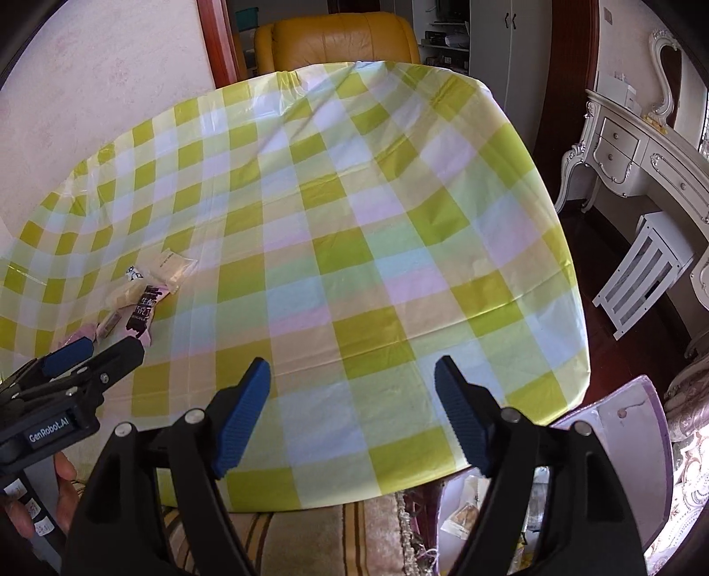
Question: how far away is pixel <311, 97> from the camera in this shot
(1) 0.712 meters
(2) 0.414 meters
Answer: 2

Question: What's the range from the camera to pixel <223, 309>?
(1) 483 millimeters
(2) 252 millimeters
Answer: 2

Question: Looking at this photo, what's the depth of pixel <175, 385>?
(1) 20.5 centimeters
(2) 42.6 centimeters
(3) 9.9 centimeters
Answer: 1

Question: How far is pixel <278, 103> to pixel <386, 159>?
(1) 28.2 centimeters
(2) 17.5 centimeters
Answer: 1

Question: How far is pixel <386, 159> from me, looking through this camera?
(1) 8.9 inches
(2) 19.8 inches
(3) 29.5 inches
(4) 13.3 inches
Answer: 4

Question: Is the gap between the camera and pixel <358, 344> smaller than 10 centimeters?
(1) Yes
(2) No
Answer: 2

